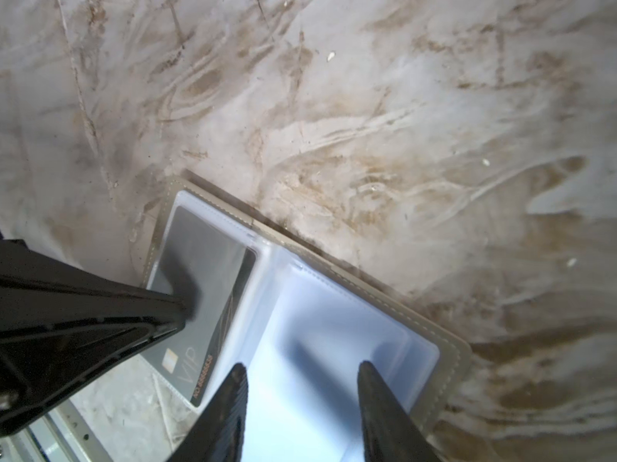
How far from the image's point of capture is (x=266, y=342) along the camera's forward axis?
0.393 ft

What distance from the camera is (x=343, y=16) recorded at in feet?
0.370

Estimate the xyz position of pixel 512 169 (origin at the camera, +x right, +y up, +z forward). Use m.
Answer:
(0.071, 0.020, 0.092)

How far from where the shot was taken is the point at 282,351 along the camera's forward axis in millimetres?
117

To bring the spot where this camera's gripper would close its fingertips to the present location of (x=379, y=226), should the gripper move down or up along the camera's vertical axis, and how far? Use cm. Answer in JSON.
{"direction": "up", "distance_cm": 5.2}

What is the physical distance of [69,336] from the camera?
0.388ft

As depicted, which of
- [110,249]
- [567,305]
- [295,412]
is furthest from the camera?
[110,249]

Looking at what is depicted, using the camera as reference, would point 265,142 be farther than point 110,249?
No

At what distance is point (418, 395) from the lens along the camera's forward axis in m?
0.099

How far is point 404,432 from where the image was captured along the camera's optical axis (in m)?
0.064

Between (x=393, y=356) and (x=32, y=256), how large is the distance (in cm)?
15.3

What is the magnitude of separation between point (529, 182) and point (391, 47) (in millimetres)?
70

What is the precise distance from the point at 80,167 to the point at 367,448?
0.236 metres

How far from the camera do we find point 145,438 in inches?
6.32

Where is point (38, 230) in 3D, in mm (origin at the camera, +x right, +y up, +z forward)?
(-219, 1, 206)

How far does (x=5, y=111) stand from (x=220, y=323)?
28.4 cm

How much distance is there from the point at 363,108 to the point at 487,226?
2.53 inches

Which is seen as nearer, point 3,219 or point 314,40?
point 314,40

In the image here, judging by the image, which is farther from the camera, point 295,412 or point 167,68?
point 167,68

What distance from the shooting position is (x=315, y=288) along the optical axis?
4.43 inches

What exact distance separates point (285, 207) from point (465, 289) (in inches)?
3.15

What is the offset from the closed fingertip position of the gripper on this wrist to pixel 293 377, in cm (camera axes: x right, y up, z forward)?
(-0.4, -1.1, 2.0)

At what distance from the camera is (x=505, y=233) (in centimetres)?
9.3

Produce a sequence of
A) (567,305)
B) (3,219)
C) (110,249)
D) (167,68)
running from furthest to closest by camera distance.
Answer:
1. (3,219)
2. (110,249)
3. (167,68)
4. (567,305)

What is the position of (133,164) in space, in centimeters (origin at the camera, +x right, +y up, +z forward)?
(-11.2, 4.0, 16.3)

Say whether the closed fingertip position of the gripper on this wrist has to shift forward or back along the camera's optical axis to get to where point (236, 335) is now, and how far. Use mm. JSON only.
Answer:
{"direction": "forward", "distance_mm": 30}

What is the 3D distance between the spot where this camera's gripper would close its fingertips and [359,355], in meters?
0.026
